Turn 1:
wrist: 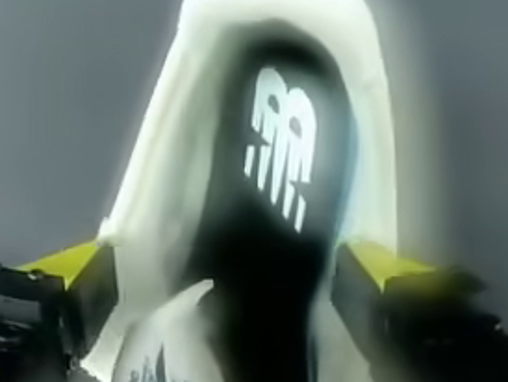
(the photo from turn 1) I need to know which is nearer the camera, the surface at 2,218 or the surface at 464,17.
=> surface at 464,17
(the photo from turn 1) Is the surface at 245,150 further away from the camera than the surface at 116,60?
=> no
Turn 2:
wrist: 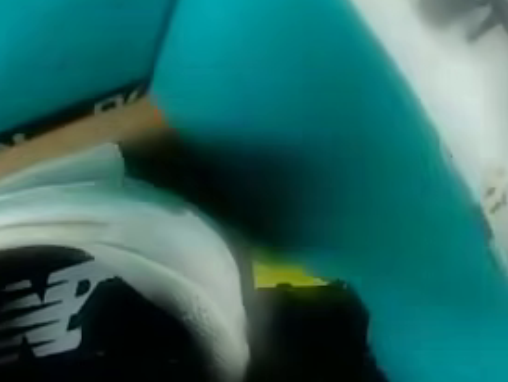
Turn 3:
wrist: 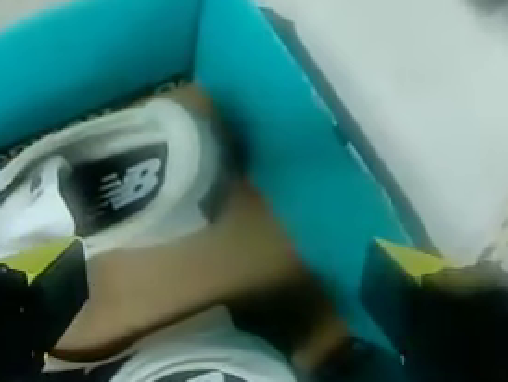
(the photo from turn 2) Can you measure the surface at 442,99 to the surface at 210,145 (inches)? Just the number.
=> 62.2
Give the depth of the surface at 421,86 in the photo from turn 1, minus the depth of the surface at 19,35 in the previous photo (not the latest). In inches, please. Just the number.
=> 3.1
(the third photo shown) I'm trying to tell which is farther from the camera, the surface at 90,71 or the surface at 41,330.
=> surface at 90,71
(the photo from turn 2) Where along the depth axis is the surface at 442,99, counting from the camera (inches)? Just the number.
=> 58.6
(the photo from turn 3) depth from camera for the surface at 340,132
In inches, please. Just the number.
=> 7.2
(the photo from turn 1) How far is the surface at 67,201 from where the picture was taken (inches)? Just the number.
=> 8.0
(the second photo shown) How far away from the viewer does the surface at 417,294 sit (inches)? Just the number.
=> 4.7
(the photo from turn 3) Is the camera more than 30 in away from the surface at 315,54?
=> yes
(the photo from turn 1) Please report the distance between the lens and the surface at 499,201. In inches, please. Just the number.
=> 7.6
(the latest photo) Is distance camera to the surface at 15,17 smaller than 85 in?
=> yes
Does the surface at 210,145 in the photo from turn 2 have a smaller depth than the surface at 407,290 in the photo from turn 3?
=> no
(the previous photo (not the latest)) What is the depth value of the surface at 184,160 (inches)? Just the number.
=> 8.2
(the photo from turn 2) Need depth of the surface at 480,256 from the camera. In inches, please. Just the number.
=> 3.7
